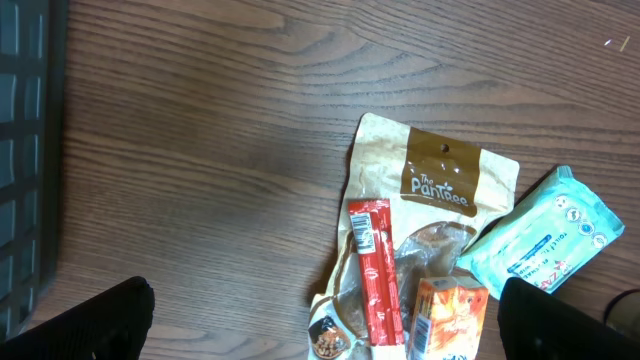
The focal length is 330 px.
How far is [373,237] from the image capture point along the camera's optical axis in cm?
26.0

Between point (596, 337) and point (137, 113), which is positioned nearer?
point (596, 337)

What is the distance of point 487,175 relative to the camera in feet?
0.926

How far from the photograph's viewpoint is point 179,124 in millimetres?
254

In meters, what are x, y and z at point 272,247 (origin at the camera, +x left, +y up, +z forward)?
(0.044, -0.059, 0.287)

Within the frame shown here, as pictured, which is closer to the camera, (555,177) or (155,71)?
(155,71)

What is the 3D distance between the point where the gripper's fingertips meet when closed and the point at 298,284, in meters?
0.213

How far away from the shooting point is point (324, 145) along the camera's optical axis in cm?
27.1

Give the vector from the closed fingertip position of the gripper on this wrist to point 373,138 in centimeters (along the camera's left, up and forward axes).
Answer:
(-4.4, 6.9, 17.4)

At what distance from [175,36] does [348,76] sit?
0.134 meters

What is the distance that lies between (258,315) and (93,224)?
16.1 centimetres

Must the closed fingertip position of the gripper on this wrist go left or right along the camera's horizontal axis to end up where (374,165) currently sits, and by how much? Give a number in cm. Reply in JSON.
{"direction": "right", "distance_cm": 4.3}

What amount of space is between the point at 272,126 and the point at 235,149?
35 millimetres

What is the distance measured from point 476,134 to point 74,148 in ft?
1.082

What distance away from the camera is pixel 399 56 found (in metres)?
0.262

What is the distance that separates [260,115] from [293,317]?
0.188 metres

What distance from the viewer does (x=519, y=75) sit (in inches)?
10.91

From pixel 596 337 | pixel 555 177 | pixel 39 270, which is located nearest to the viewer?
pixel 596 337

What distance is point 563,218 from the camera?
29.1 centimetres

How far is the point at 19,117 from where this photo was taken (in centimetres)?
18.9

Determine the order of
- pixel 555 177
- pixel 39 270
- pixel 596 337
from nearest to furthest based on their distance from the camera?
pixel 596 337, pixel 39 270, pixel 555 177

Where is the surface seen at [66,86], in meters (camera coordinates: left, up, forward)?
(0.189, 0.070, 0.238)

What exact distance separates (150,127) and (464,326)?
0.291 meters

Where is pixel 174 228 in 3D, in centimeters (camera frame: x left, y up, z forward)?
(12.4, -4.0, 27.3)

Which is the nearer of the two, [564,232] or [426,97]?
[426,97]

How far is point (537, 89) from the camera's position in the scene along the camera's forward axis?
28.2 cm

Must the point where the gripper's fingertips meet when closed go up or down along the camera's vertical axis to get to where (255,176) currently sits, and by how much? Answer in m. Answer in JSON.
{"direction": "up", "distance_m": 0.037}
